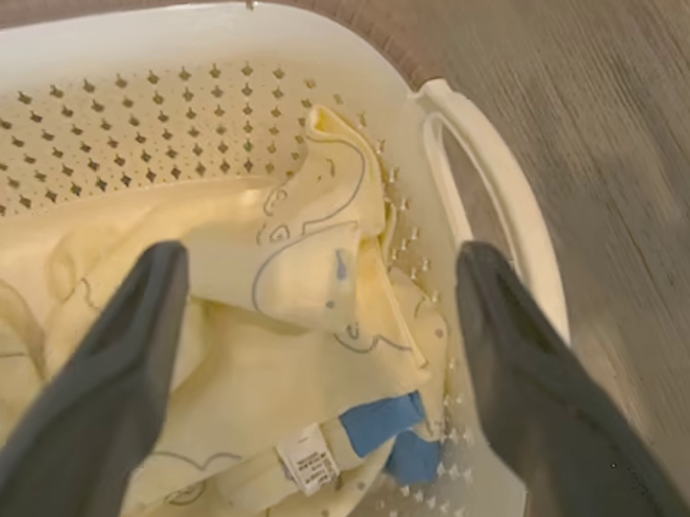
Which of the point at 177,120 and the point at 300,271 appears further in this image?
the point at 177,120

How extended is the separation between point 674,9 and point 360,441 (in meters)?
0.338

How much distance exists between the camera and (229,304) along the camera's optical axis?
269 millimetres

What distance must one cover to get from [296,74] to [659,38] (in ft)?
0.891

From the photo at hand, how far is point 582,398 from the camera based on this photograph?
0.251ft

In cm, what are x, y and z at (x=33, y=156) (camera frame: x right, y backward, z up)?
(-13.4, -30.2, 4.4)

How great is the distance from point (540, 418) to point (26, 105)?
0.254 metres

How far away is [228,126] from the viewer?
30.3 cm

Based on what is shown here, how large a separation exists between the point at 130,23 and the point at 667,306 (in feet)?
1.003

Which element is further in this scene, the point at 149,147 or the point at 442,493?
the point at 149,147

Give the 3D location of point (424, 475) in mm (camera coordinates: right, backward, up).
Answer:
(29, -269, -78)

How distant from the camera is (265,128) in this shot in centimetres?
30.0

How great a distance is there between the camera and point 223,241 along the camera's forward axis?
26.5 cm

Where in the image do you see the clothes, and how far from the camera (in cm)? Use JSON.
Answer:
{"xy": [257, 294], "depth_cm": 24.4}

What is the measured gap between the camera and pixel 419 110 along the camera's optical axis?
0.760ft

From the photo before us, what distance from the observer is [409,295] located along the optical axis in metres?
0.263

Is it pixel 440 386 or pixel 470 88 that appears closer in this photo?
pixel 440 386

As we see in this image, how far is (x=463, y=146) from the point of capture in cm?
21.9
